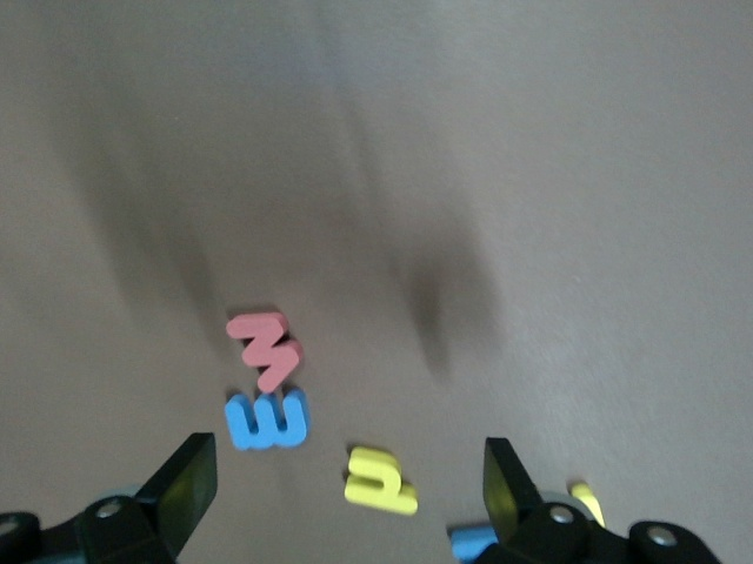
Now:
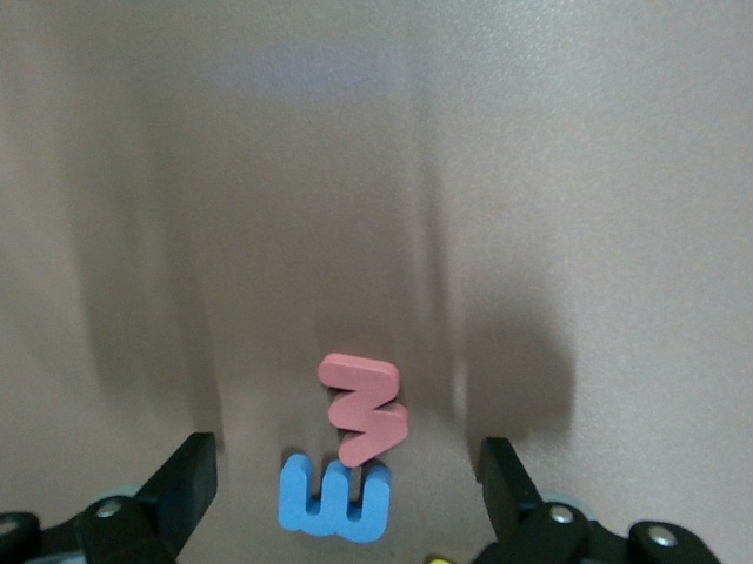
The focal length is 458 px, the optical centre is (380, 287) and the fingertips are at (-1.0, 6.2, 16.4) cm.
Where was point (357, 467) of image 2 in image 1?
[274, 391]
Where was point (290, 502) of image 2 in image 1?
[237, 429]
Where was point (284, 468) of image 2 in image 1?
[225, 404]
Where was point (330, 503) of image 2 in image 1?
[264, 423]
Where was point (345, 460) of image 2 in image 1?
[264, 388]
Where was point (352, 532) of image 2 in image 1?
[284, 440]
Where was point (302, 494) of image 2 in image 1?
[244, 421]
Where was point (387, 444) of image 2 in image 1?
[287, 370]
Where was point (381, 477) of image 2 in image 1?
[294, 396]
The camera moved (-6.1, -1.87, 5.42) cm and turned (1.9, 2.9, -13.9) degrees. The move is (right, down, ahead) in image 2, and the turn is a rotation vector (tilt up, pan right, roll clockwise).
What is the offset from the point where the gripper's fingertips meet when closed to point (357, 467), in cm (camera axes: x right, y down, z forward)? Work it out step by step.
In image 1: (274, 391)
Lens distortion: small
Corrected for the turn = (274, 391) rotated by (-1.9, -2.9, 13.9) degrees = (224, 377)
Disparity in x = 224 - 357 = -133 px
Pixels from centre = 224 - 380 = -156 px
Depth = (focal length * move right - pixels from centre * move ahead) / disparity = (458 * (-6.1) - (-156) * 5.42) / (-133) = (-2793.8 - (-845.52)) / (-133) = -1948.28 / (-133) = 14.6 cm
Right of the camera = (x - centre x) * depth / focal length = (357 - 380) * 14.6 / 458 = -0.7 cm
Down from the camera = (y - centre y) * depth / focal length = (467 - 287) * 14.6 / 458 = 5.7 cm
From the fingertips = (right, down, depth) - fingertips = (-0.7, 5.7, 14.6) - (-1.0, 6.2, 16.4) = (0.3, -0.5, -1.8) cm
Would the fingertips close on that exact spot? yes
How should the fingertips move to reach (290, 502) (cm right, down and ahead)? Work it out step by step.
In image 1: (237, 429)
Lens distortion: small
Corrected for the turn = (237, 429) rotated by (-1.9, -2.9, 13.9) degrees = (177, 406)
Disparity in x = 177 - 290 = -113 px
Pixels from centre = 177 - 380 = -203 px
Depth = (focal length * move right - pixels from centre * move ahead) / disparity = (458 * (-6.1) - (-203) * 5.42) / (-113) = (-2793.8 - (-1100.26)) / (-113) = -1693.54 / (-113) = 15.0 cm
Right of the camera = (x - centre x) * depth / focal length = (290 - 380) * 15.0 / 458 = -2.9 cm
Down from the camera = (y - centre y) * depth / focal length = (502 - 287) * 15.0 / 458 = 7.0 cm
From the fingertips = (right, down, depth) - fingertips = (-2.9, 7.0, 15.0) - (-1.0, 6.2, 16.4) = (-1.9, 0.8, -1.4) cm
Would the fingertips close on that exact spot? yes
